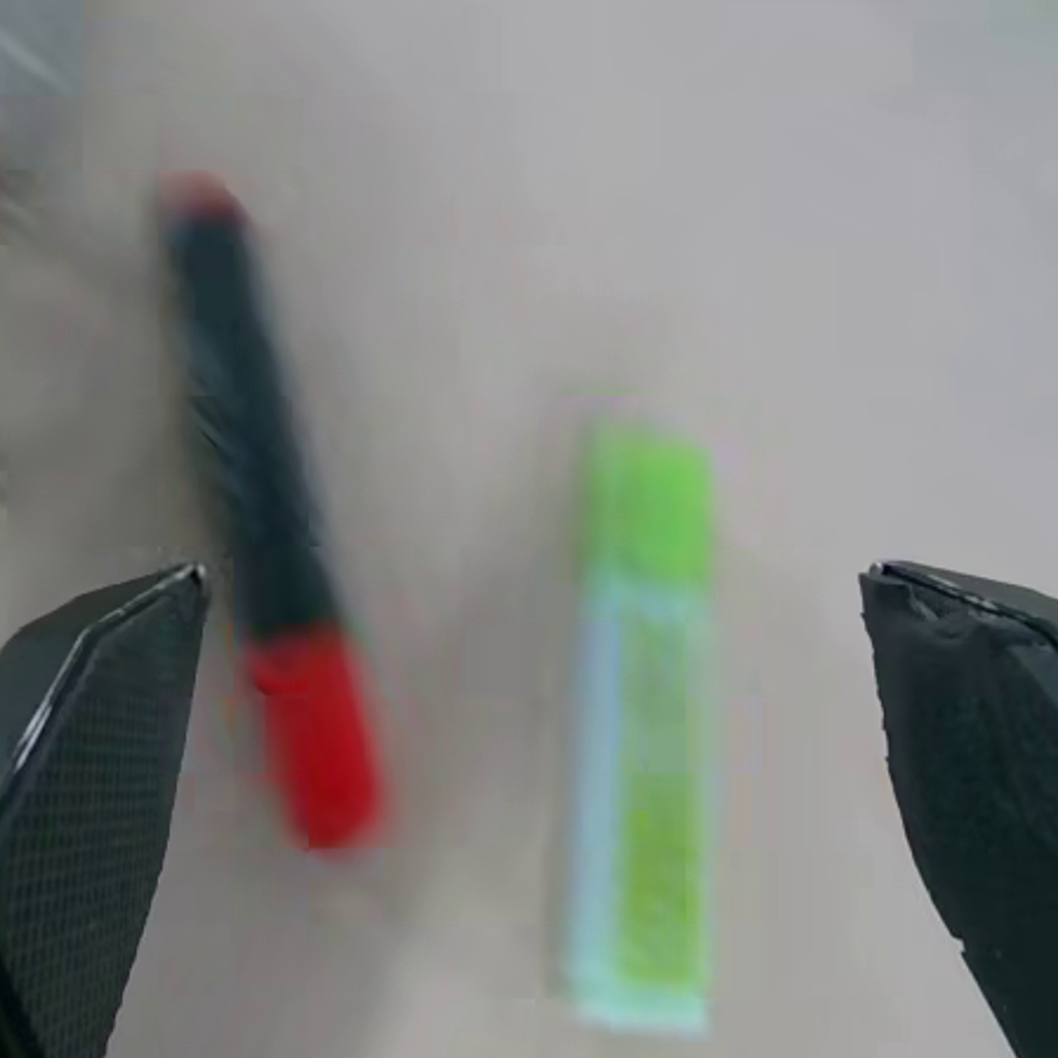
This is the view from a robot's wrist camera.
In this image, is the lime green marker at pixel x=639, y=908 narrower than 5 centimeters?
Yes

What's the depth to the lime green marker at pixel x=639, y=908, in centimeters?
16.0 centimeters

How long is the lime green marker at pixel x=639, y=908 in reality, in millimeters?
115 millimeters

